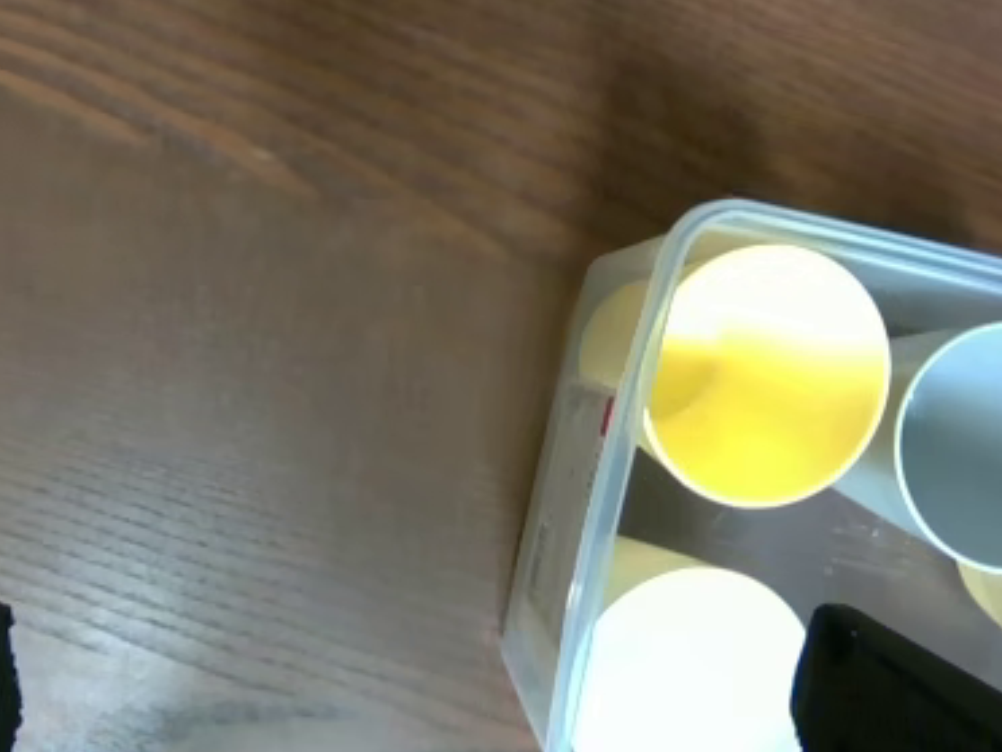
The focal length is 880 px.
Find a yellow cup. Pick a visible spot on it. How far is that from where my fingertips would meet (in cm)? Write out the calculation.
Where the fingertips would meet: at (387, 651), depth ≈ 9.5 cm
Yellow cup: at (774, 343), depth ≈ 29.3 cm
Forward = object depth - fingertip depth = 29.3 - 9.5 = 19.8 cm
Right of the fingertips ≈ 12.8 cm
Down from the fingertips ≈ -3.3 cm
Distance = √(forward² + right² + down²) = √(19.8² + 12.8² + (-3.3)²) = 23.8 cm
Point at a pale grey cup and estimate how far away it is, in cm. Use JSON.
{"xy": [989, 470], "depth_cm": 29.5}
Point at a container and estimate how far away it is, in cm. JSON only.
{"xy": [814, 545], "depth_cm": 35.2}
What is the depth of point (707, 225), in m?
0.244
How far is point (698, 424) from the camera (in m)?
0.322
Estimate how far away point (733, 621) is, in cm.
25.2
